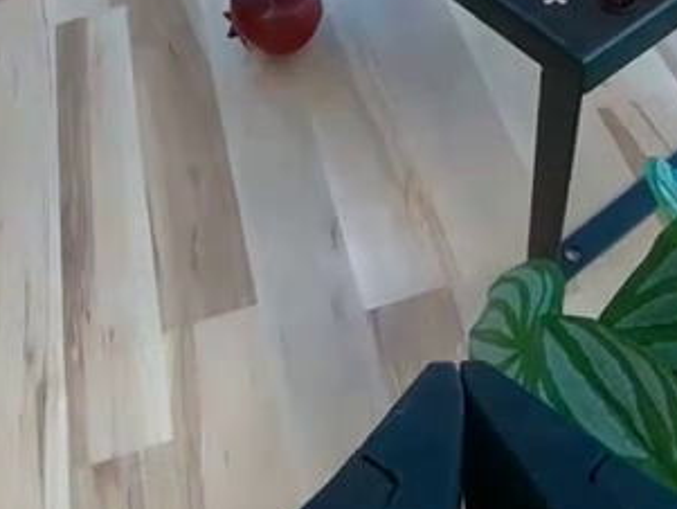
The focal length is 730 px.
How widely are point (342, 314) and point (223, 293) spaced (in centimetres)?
5.6

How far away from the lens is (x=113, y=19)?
1.479ft

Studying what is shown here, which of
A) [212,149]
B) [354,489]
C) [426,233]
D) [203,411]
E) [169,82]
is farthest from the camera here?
[169,82]

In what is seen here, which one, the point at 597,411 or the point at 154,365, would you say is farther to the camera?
the point at 154,365

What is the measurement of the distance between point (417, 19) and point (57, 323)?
0.243 metres

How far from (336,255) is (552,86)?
151mm

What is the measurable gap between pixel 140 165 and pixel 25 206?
2.38 inches

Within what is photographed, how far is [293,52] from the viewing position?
399mm

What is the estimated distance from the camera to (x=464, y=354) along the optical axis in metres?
0.295

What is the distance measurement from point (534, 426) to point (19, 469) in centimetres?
28.1

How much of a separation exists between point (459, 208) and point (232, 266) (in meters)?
0.107

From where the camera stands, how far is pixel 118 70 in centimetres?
42.5

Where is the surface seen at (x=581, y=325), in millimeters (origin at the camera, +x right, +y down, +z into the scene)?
(69, 20, 201)

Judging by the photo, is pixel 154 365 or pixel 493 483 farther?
pixel 154 365

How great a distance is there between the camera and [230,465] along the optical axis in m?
0.290

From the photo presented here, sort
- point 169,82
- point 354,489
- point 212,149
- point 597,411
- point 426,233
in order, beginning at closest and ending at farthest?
point 354,489, point 597,411, point 426,233, point 212,149, point 169,82

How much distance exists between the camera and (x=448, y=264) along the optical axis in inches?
12.54

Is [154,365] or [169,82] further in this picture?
[169,82]

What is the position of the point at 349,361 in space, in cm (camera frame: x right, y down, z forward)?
(0.5, 4.4, 30.4)

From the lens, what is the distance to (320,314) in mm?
318

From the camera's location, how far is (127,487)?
0.964 ft

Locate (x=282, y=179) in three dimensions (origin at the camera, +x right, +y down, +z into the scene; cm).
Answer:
(-2.6, -3.7, 36.2)

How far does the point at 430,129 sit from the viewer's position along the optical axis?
0.361m
